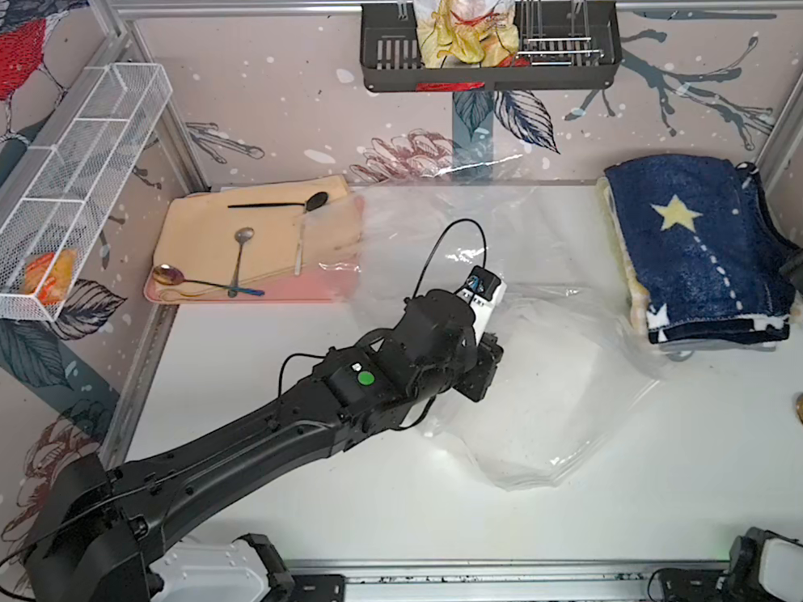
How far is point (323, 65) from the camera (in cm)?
108.9
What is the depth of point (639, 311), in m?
0.934
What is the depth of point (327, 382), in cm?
54.7
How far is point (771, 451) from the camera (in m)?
0.877
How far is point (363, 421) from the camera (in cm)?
53.6
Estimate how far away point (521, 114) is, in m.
1.185
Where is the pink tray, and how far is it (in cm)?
(293, 239), 114.6 cm
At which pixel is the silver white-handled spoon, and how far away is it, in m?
(304, 214), 1.166 m
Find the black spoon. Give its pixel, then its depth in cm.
(315, 201), 120.3 cm
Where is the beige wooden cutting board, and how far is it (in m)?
(296, 224), 1.167 m
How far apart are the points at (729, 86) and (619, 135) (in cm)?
22.2
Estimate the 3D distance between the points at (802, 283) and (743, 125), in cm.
58.4
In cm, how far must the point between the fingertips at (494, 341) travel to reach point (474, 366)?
10.1
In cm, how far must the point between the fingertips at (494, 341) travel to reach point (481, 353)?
10.5
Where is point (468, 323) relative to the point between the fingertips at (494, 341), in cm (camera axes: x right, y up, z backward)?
-4.0, 5.3, 19.4
